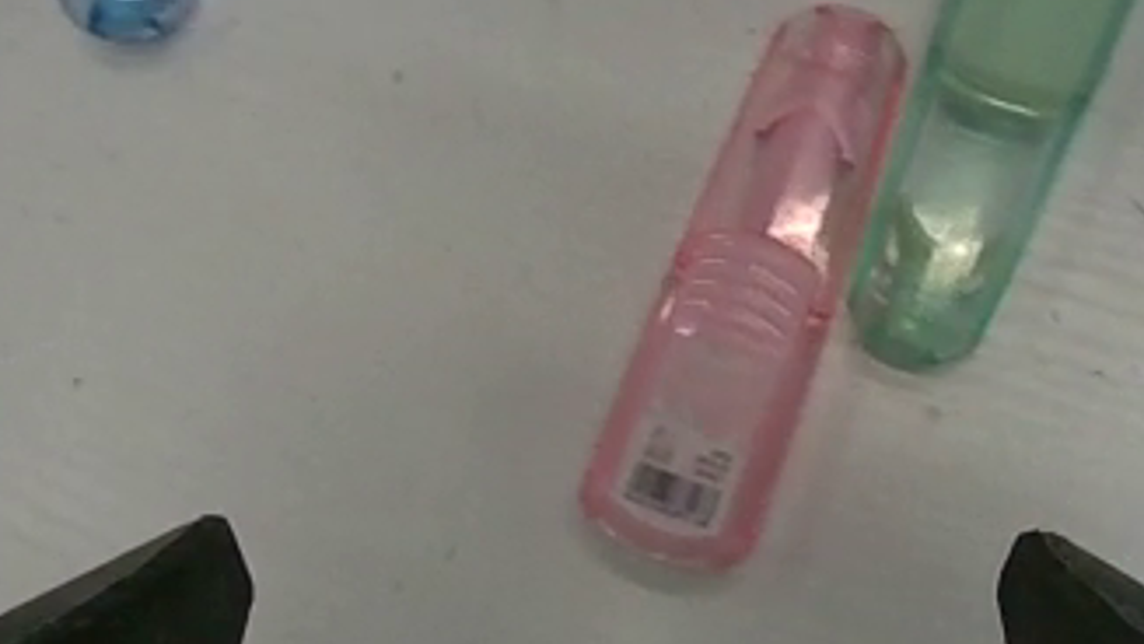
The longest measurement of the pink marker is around 8.4 centimetres.
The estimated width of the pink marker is 2.4 centimetres.
